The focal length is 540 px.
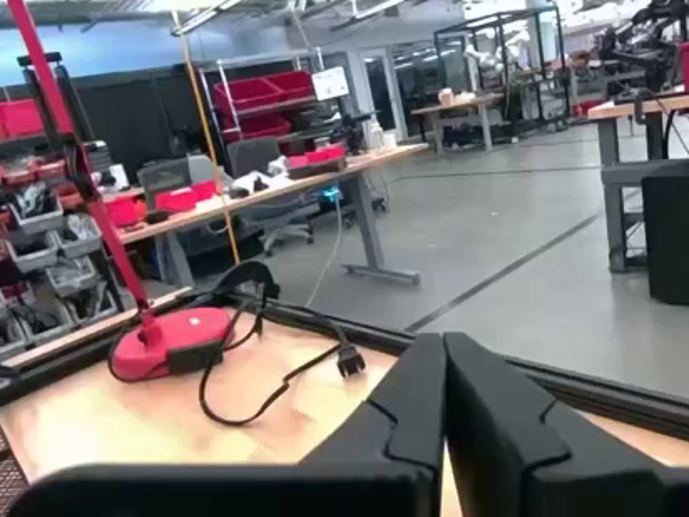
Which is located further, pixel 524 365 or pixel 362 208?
pixel 362 208

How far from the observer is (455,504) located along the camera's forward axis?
33.2 cm

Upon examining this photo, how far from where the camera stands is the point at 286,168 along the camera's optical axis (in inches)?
108.17

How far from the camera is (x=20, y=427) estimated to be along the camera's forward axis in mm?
567

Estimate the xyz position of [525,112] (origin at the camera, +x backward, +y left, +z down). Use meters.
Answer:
(-5.284, -1.823, -1.459)

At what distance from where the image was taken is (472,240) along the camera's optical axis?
334.9cm

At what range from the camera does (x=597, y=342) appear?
6.243ft

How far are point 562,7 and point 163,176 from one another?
4.086 m

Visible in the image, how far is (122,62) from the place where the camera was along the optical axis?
4552 mm

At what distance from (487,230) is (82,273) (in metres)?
2.375

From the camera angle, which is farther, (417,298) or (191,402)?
(417,298)

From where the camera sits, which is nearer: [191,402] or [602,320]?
[191,402]

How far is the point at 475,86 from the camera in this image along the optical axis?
5.122m

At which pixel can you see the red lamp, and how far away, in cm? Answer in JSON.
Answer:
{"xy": [168, 342], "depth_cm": 63.1}

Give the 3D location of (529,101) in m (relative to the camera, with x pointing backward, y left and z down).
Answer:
(-5.227, -1.837, -1.561)

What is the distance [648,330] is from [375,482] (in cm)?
217.9

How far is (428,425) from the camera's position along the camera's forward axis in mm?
66

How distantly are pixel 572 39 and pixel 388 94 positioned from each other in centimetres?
184.6
